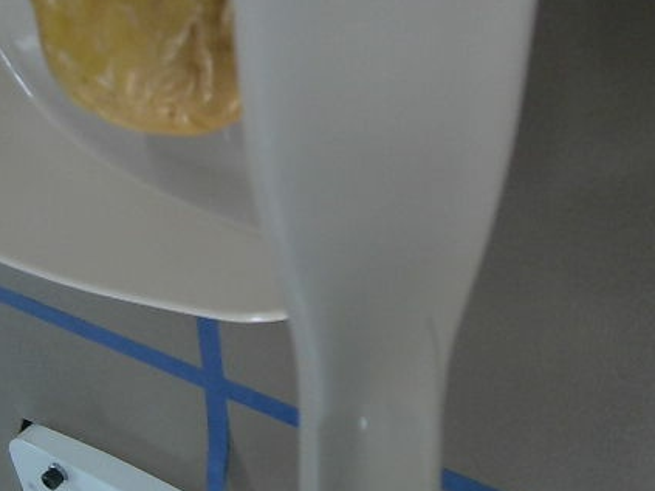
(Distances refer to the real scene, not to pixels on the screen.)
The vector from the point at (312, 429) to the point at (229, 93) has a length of 3.1 inches.
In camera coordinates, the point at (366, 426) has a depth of 5.1 inches.
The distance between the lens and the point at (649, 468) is 7.8 inches.
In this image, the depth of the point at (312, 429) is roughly 5.3 inches.
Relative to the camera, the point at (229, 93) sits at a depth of 6.4 inches.
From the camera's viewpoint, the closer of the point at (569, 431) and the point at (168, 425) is the point at (569, 431).
